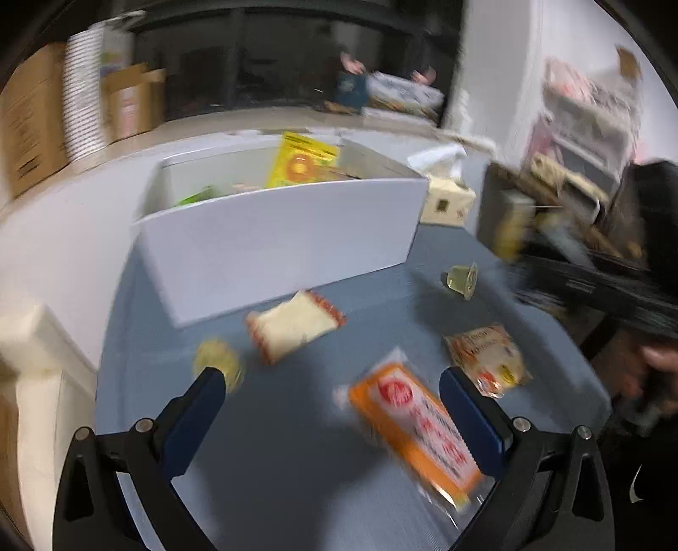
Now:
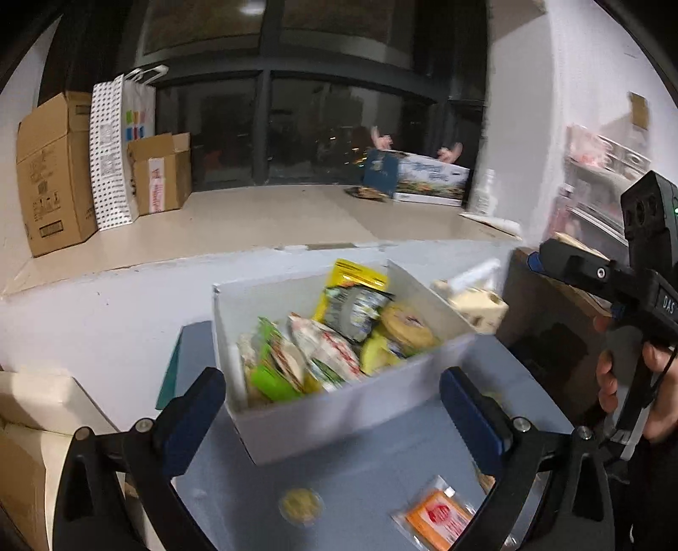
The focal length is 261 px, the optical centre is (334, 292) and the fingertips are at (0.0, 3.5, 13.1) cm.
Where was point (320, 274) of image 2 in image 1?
[268, 146]
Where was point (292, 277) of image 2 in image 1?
[239, 149]
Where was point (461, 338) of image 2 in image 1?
[408, 178]
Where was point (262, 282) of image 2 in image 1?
[208, 151]
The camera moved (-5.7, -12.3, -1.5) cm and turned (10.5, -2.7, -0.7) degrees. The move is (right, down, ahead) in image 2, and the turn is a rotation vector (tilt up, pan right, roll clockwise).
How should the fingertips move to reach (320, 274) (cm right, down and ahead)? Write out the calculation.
Same point in image 1: (268, 146)
Lens distortion: too large to triangulate
Estimated depth ≈ 38.6 cm
Right of the camera = (x − centre x) × depth / focal length = (320 − 334) × 38.6 / 261 = -2.1 cm
Down from the camera = (y − centre y) × depth / focal length = (274 − 292) × 38.6 / 261 = -2.7 cm
From the fingertips = (right, down, depth) − fingertips = (-2.1, -2.7, 38.6) − (0.0, 3.5, 13.1) = (-2.1, -6.2, 25.5) cm
Is that point where the fingertips would close? no
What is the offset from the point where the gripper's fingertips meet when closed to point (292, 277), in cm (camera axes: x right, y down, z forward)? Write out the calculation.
Same point in image 1: (239, 149)
Lens distortion: too large to triangulate
Estimated depth ≈ 36.7 cm
Right of the camera = (x − centre x) × depth / focal length = (292 − 334) × 36.7 / 261 = -5.9 cm
Down from the camera = (y − centre y) × depth / focal length = (277 − 292) × 36.7 / 261 = -2.1 cm
From the fingertips = (right, down, depth) − fingertips = (-5.9, -2.1, 36.7) − (0.0, 3.5, 13.1) = (-5.9, -5.6, 23.6) cm
Is that point where the fingertips would close? no
